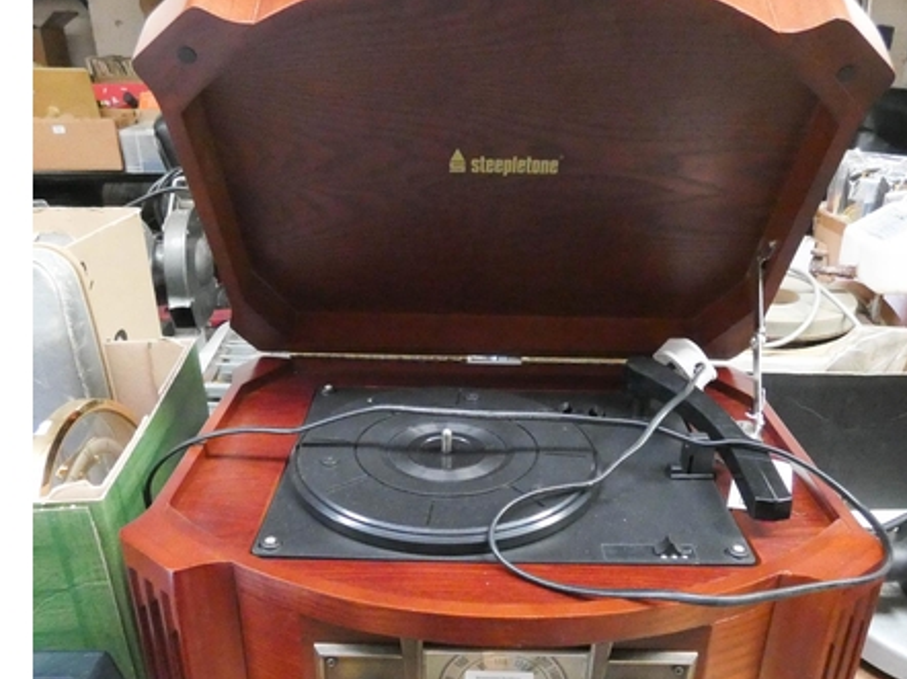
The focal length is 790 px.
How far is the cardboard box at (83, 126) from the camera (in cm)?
207.4
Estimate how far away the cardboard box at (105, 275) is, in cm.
109.0
